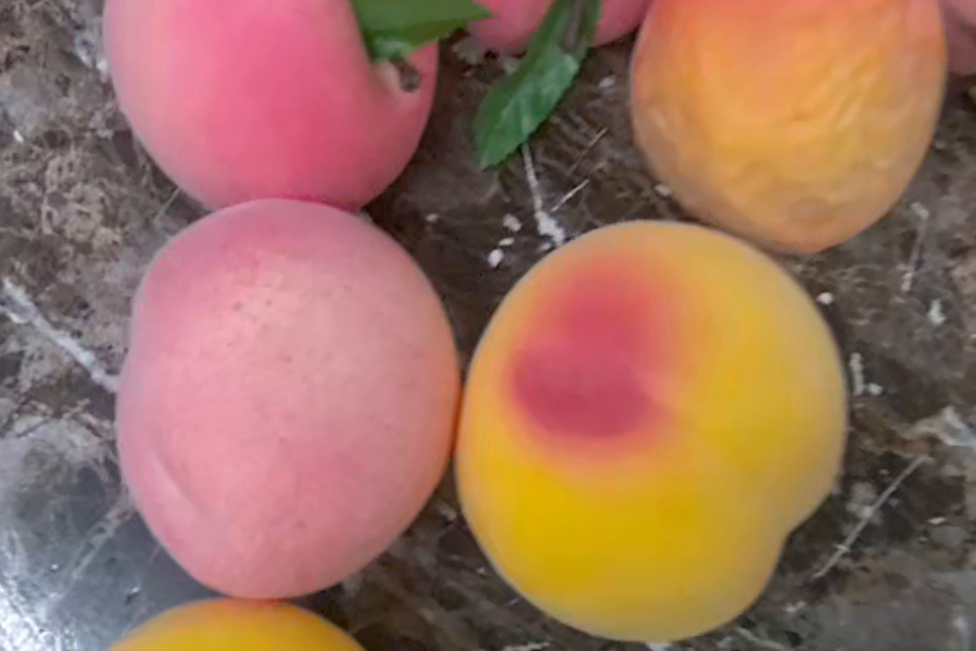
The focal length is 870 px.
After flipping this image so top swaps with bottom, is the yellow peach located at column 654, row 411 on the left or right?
Right.
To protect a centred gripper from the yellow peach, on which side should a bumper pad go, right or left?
Right.
